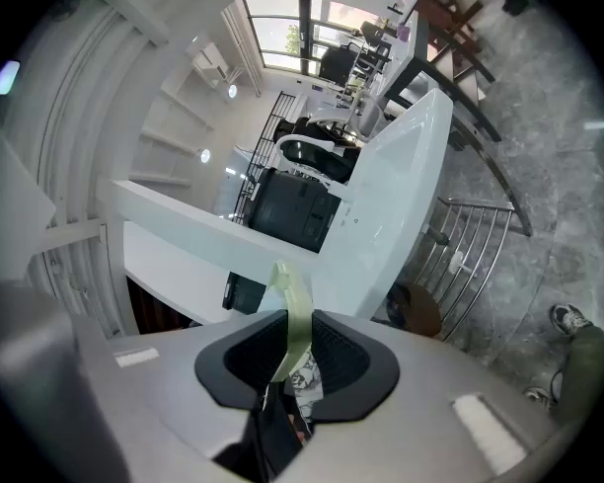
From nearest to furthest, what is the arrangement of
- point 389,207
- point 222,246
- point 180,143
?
point 389,207 → point 222,246 → point 180,143

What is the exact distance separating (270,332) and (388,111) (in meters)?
1.674

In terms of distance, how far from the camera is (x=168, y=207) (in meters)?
0.686

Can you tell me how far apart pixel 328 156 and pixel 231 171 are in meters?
4.919

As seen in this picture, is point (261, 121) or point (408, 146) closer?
point (408, 146)

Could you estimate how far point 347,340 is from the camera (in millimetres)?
67

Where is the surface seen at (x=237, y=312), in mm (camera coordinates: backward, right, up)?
(-1252, -600, -662)

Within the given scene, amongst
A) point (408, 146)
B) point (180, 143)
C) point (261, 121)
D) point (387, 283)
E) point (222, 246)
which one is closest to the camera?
point (387, 283)

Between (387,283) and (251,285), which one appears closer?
(387,283)

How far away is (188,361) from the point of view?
0.040 m

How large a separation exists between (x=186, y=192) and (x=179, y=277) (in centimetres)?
514.6

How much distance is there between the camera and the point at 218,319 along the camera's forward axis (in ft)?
3.888

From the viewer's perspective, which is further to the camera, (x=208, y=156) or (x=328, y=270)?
(x=208, y=156)

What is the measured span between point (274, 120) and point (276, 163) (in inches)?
69.01

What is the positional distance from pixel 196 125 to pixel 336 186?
6.118 meters

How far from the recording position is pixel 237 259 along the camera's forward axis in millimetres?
747

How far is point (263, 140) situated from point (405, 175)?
5654 millimetres

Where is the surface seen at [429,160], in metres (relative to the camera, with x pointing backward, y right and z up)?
(-0.202, 0.233, 0.147)

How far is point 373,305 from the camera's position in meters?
0.269

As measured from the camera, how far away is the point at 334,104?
3.717 metres

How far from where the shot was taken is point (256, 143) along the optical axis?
4736 mm

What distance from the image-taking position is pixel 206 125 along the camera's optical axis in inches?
158.67

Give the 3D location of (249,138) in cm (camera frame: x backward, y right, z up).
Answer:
(-461.5, -191.3, 371.9)
